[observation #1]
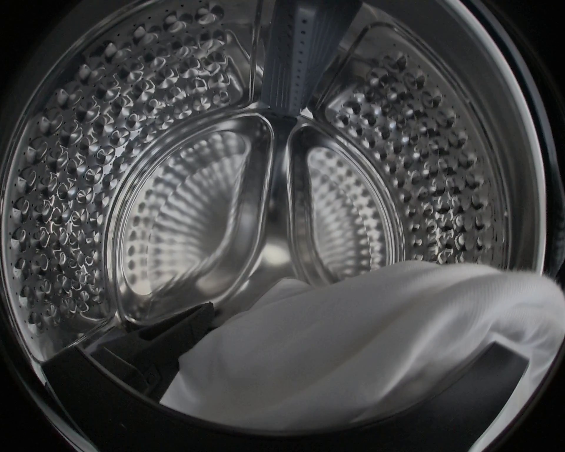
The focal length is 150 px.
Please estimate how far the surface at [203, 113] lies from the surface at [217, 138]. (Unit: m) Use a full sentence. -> The distance of the surface at [203, 113] from the surface at [217, 138] is about 0.036m.
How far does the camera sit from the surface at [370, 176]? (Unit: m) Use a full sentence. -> The surface at [370, 176] sits 0.205m from the camera.
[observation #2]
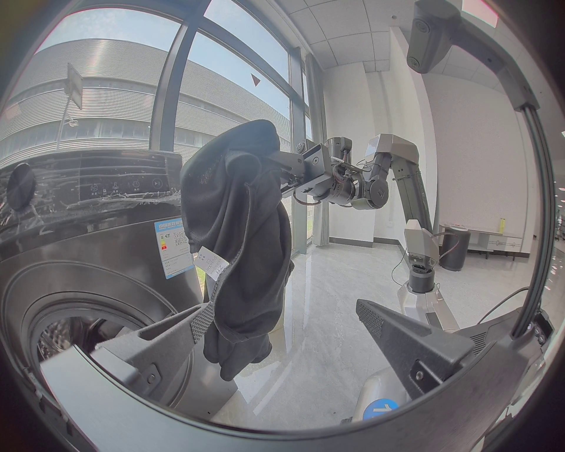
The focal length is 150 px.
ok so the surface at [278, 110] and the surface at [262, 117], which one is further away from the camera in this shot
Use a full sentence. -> Depth comparison of the surface at [278, 110] and the surface at [262, 117]: the farther is the surface at [278, 110].
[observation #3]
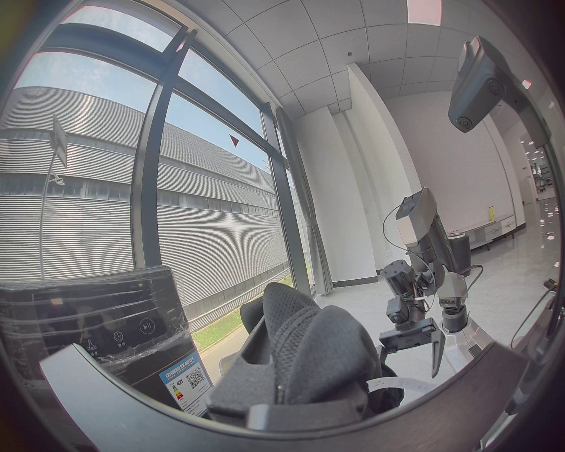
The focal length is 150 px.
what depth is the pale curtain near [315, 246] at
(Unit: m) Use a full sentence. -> The depth at the pale curtain near [315, 246] is 2.022m.
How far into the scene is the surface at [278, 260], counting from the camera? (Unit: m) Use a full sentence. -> Seen from the camera, the surface at [278, 260] lies at a depth of 1.435m.
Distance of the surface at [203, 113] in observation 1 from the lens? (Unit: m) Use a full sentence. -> The camera sees the surface at [203, 113] in observation 1 at a depth of 0.143m.
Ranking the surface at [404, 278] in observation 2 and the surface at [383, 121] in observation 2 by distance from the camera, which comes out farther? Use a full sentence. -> Between the surface at [404, 278] in observation 2 and the surface at [383, 121] in observation 2, the greater distance from the camera belongs to the surface at [383, 121] in observation 2.
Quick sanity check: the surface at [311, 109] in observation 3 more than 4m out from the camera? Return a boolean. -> false
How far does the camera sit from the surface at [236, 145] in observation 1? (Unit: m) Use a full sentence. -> In camera coordinates, the surface at [236, 145] in observation 1 has a depth of 0.177m.
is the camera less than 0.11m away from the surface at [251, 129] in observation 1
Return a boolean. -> false
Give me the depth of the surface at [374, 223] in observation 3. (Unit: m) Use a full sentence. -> The surface at [374, 223] in observation 3 has a depth from the camera of 2.148m.
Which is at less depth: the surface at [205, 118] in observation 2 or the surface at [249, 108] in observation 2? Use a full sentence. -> Comparing how far the surface at [205, 118] in observation 2 and the surface at [249, 108] in observation 2 are from the camera, the nearer is the surface at [205, 118] in observation 2.
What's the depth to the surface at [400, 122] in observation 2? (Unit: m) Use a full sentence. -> Along the camera's viewing axis, the surface at [400, 122] in observation 2 is 1.611m out.
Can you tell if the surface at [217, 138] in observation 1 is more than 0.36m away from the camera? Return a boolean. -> false
